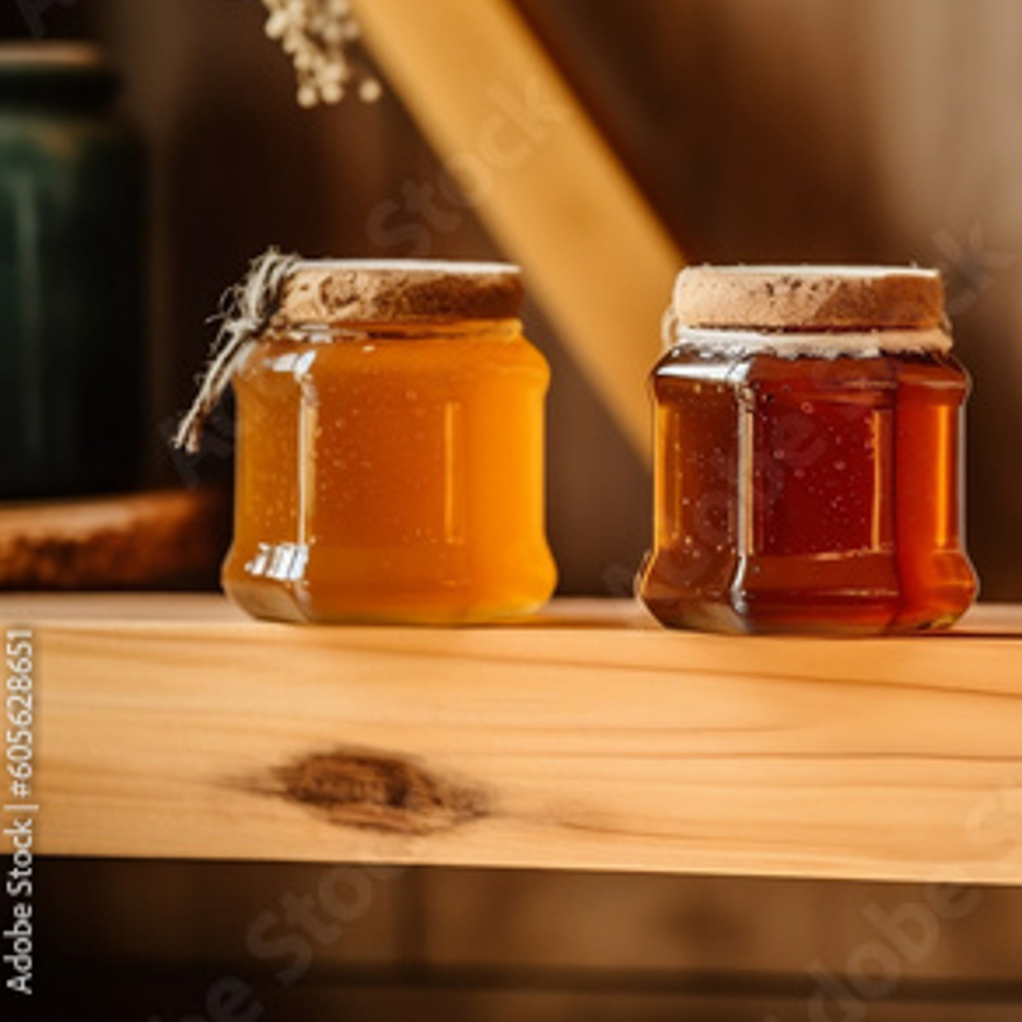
more remote of the point at (103, 278) and the point at (236, 712) ... the point at (103, 278)
the jar lid at (810, 299) z distance from camera ... 82.6 centimetres
the twine string tied around jar at (236, 337) distance from viewpoint ... 88.6 centimetres
distance between the twine string tied around jar at (236, 337) and the jar lid at (810, 299) ... 16.0 centimetres
